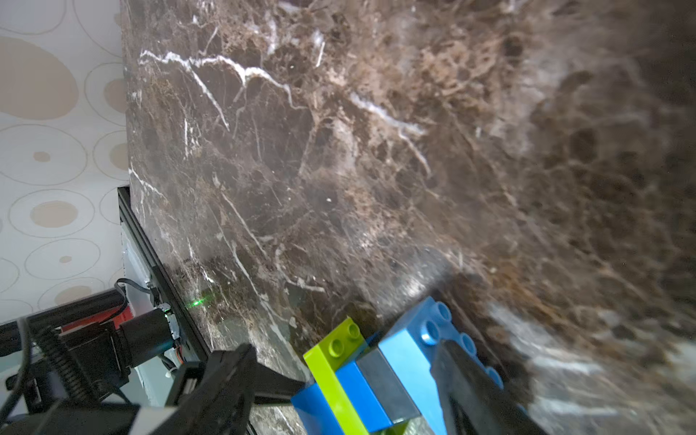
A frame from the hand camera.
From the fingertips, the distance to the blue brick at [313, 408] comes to 3.4in.
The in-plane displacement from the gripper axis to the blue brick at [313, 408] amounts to 0.9in to the left and 3.2in down.
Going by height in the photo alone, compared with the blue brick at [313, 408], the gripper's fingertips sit higher.
